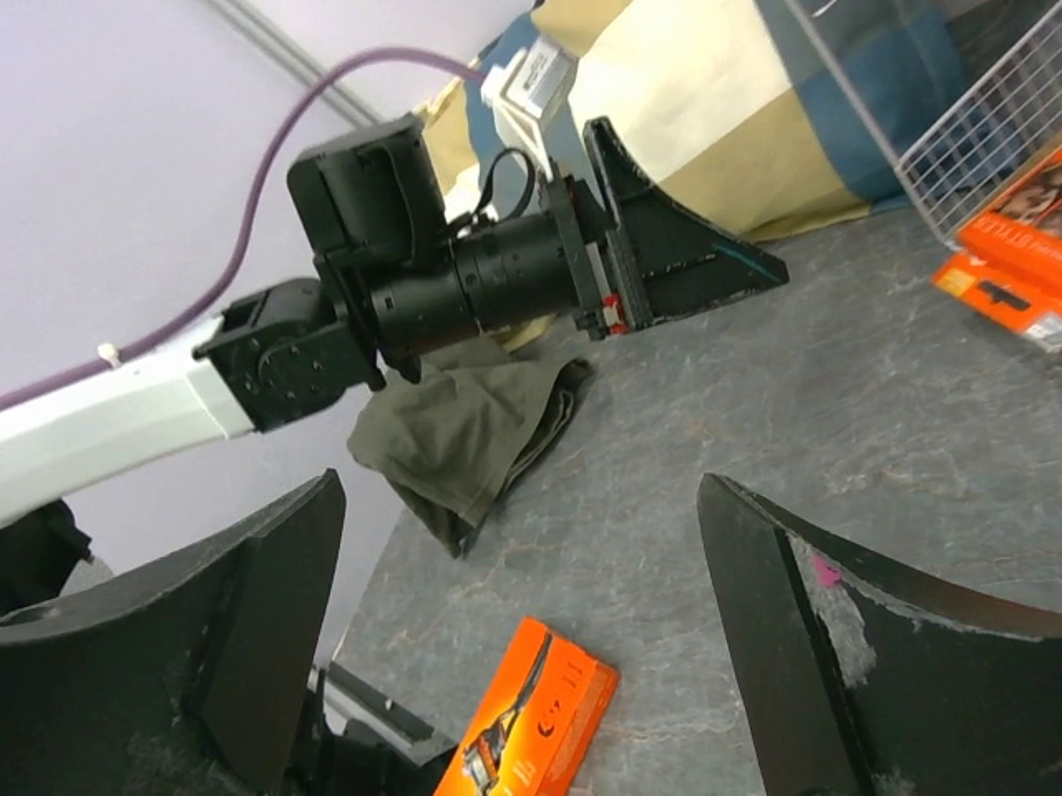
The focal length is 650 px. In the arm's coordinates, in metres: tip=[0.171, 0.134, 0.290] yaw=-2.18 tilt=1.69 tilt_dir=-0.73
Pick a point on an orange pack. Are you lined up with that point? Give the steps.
Orange pack: pixel (525, 742)
Going straight down, the gripper lands at: (1006, 794)
Gap right in the picture ≈ -0.267 m
Gap up in the picture ≈ 0.095 m
Picture right, in the arm's axes = (cos(yaw), sin(yaw)) = (cos(-2.18), sin(-2.18)) = (-0.572, -0.820)
Picture up, in the arm's axes = (-sin(yaw), cos(yaw)) = (0.820, -0.572)
Move = gap right · picture right + gap up · picture up = -0.267 · (-0.572, -0.820) + 0.095 · (0.820, -0.572) = (0.231, 0.165) m
Target = tip + move = (0.171, 0.134) + (0.231, 0.165) = (0.402, 0.299) m
Length of the move = √(0.231² + 0.165²) = 0.284 m
Lined up (within 0.02 m)? 0.284 ≥ 0.02, so no
